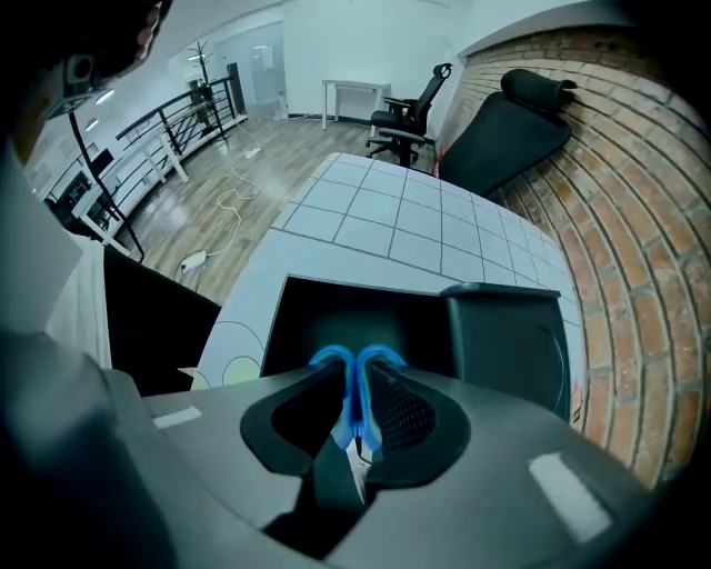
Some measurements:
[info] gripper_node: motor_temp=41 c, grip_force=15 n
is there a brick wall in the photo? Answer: yes, on the right side
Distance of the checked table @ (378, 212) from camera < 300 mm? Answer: yes
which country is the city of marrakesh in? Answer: marrakesh is in morocco.
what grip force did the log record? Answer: the log recorded a grip force of 15 n.
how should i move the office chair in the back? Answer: roll it gently by its backrest
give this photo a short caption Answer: gripper over a table with a grid pattern in an office
